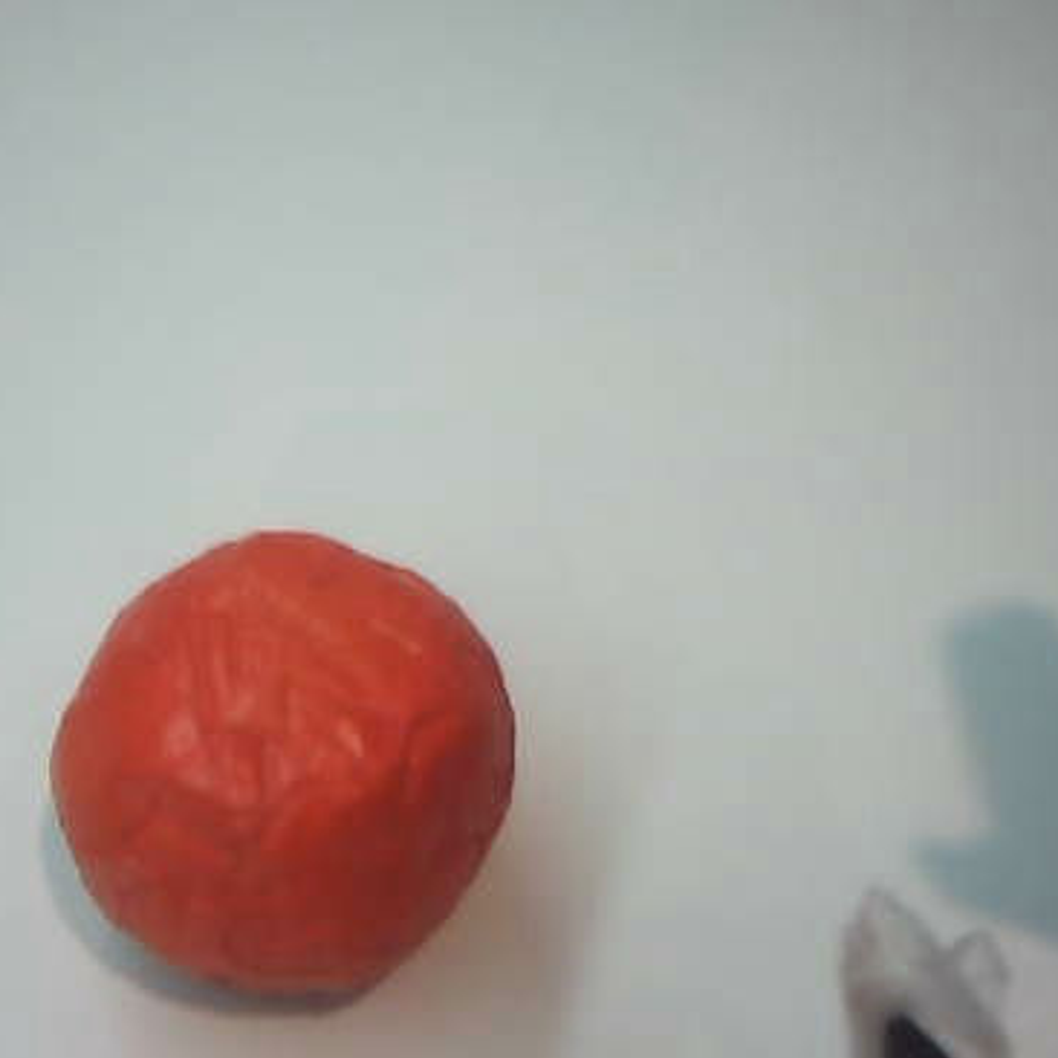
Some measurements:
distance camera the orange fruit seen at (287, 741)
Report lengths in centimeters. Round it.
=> 18 centimeters
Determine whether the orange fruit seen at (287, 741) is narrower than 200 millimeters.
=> Yes
